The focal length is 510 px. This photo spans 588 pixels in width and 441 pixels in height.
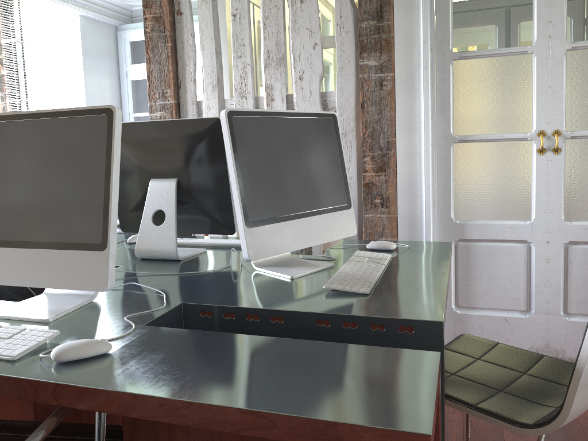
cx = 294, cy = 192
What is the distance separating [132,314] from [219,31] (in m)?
2.12

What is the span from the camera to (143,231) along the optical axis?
1.77 m

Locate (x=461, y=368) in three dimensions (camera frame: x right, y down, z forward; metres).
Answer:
(0.48, 0.51, 1.46)

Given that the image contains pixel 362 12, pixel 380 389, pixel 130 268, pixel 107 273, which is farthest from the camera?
pixel 362 12

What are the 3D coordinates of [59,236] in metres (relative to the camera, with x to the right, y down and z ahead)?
(-0.54, 0.10, 1.16)

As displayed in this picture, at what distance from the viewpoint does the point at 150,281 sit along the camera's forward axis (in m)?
1.48

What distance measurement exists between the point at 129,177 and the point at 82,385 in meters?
1.11

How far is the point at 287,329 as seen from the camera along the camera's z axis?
118 cm

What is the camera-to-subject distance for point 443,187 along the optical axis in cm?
260

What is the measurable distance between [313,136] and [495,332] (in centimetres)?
164

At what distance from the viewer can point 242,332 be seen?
1.22 metres

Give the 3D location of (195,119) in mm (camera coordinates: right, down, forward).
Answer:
(-334, -245, 1722)

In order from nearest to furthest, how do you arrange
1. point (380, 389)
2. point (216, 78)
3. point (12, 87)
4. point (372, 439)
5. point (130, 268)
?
point (372, 439), point (380, 389), point (130, 268), point (216, 78), point (12, 87)

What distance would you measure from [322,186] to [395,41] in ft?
4.21

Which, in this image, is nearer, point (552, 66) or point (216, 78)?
point (552, 66)

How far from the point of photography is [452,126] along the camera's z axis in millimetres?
2567

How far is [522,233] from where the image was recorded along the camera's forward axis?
2.50 m

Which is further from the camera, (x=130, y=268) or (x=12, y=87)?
(x=12, y=87)

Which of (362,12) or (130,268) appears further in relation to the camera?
(362,12)

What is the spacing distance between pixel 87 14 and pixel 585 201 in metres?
5.89

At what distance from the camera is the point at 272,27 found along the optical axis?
9.19ft

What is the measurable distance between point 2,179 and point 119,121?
35cm

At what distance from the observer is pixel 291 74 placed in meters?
2.81
